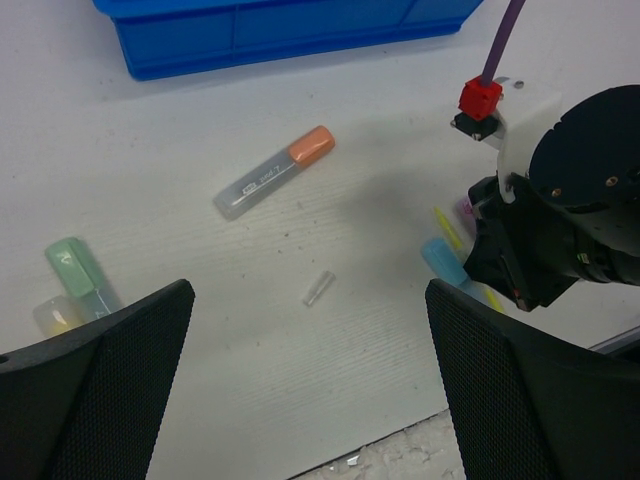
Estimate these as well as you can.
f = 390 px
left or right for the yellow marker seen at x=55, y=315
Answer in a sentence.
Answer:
Relative to the end effector, the yellow marker seen at x=55, y=315 falls on the left.
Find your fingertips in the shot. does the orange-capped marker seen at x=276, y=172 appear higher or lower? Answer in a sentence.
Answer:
In the shot, the orange-capped marker seen at x=276, y=172 appears higher than the fingertips.
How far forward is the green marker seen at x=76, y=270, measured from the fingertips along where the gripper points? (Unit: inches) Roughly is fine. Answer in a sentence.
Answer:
To be level with the green marker seen at x=76, y=270, the gripper must still advance 4in.
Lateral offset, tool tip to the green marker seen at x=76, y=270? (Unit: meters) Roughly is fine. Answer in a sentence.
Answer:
Taken left-right from the claw, the green marker seen at x=76, y=270 is located 0.17m to the left.
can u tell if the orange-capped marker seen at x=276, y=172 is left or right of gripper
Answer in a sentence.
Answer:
The side of the gripper that the orange-capped marker seen at x=276, y=172 is on is the left.
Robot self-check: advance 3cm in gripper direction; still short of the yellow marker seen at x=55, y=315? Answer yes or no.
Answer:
Yes.
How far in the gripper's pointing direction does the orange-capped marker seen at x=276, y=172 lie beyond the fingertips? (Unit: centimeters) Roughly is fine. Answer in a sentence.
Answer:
Ignoring sideways offset, the orange-capped marker seen at x=276, y=172 is ahead of the fingertips along the tool axis by 18cm.
